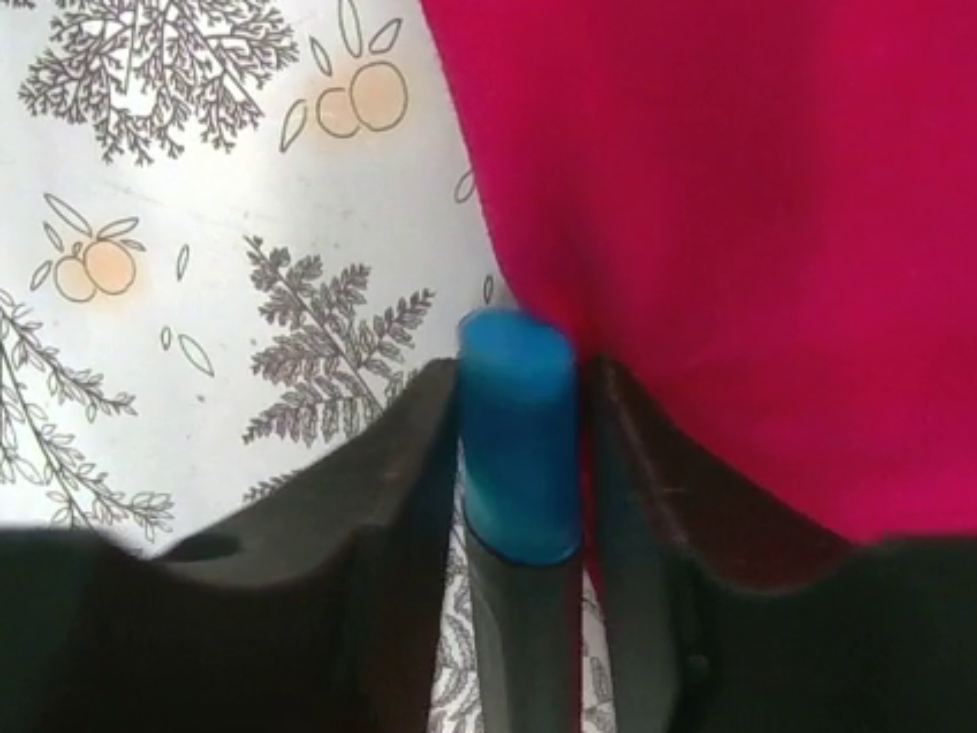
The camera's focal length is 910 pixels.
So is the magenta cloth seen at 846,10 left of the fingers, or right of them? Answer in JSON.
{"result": "right"}

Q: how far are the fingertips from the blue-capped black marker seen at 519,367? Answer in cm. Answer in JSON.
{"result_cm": 2.1}

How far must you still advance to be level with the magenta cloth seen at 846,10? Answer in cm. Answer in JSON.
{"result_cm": 2.2}

